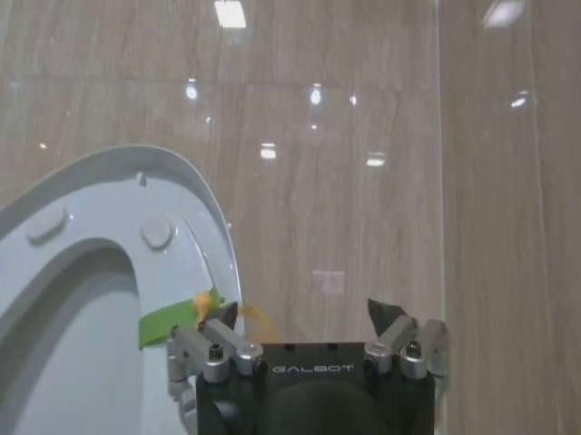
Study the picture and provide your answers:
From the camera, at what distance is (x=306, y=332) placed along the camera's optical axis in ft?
1.96

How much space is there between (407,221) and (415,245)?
0.136ft

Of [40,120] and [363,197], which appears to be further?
[40,120]

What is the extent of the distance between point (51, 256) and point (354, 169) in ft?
1.79

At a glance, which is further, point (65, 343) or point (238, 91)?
point (238, 91)

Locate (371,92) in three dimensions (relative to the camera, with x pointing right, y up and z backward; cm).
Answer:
(18.5, 22.6, -69.0)

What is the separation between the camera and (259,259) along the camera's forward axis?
645mm

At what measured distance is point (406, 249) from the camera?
2.046ft

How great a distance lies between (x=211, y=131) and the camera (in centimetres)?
70.3

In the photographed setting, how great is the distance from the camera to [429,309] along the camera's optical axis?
596mm

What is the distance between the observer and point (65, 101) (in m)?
0.73

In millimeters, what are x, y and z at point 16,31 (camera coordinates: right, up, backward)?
(-730, 375, -775)

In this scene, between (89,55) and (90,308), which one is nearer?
(90,308)

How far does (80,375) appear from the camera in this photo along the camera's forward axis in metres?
0.35

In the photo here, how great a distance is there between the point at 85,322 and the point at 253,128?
44.9 cm

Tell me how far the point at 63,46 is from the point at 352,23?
0.75 m

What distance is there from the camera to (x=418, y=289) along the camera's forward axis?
608mm

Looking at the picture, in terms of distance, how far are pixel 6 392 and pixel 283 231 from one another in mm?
461

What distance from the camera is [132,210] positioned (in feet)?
1.24

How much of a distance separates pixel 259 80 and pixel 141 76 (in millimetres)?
301

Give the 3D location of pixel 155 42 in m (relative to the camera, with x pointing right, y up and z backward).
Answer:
(-0.351, 0.343, -0.749)

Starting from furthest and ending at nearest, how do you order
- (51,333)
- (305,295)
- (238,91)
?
(238,91) → (305,295) → (51,333)

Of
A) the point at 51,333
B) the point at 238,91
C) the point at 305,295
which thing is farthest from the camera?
the point at 238,91
